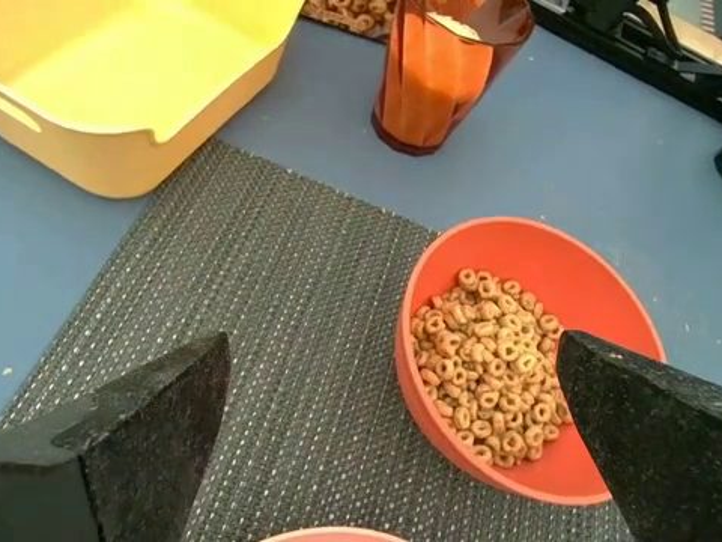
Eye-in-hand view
- Where's the bowl at pixel column 516, row 369 relative to the claw, left or right?
- Right.
- Along the gripper's pointing direction, would the bowl at pixel column 516, row 369 lie beyond a 20 centimetres advance? (Y/N)
- N.
